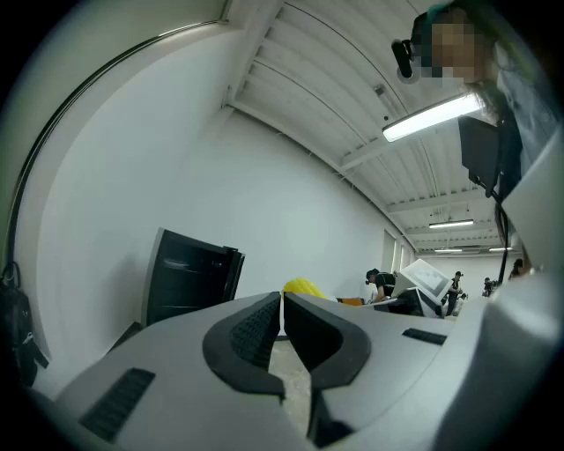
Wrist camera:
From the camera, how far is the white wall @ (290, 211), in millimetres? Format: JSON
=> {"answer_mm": 1652}
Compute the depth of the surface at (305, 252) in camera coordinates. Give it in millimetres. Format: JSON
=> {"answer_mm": 1683}
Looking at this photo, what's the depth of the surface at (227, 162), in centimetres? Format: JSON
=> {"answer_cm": 135.8}
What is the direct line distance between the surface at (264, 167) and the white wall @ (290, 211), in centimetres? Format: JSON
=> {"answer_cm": 63.7}
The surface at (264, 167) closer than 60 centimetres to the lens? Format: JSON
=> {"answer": false}
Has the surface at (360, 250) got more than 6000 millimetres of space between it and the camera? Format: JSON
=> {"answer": false}
